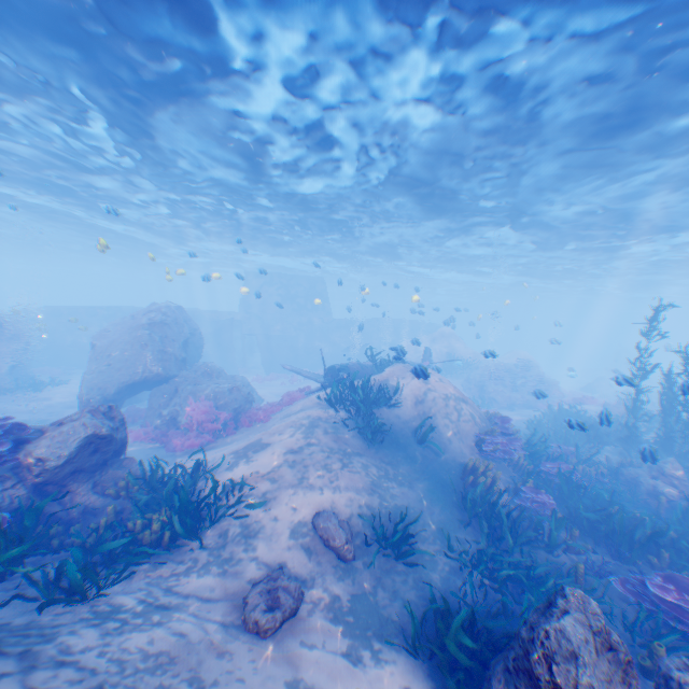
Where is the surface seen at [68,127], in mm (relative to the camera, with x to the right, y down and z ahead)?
(-11535, -9062, 14391)

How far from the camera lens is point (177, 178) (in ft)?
62.0

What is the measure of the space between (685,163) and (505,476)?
14.5 m

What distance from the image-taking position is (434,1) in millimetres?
7812

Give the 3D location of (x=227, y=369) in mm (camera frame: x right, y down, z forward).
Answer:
(-11496, 2490, 33906)

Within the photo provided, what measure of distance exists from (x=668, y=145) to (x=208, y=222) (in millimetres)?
27021

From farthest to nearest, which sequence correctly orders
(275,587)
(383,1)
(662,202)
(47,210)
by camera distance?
(47,210) → (662,202) → (383,1) → (275,587)

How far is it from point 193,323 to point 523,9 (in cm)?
2184

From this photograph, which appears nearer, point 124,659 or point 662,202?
point 124,659

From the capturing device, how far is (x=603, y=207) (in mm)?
18750

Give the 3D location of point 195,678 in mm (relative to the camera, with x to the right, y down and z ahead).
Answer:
(-1809, 4056, 4180)

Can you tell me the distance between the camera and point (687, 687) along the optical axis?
413cm

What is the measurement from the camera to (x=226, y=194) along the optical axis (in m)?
20.8

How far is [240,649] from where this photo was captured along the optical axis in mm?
4898

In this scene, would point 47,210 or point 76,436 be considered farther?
point 47,210

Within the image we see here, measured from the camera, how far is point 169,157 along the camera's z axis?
1650 centimetres

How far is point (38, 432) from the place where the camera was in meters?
8.12

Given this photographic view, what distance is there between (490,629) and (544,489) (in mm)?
7275

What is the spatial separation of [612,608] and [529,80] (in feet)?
43.6

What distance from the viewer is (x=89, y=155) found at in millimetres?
16875

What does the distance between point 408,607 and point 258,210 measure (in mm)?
23196

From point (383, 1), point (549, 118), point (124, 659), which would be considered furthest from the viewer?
point (549, 118)
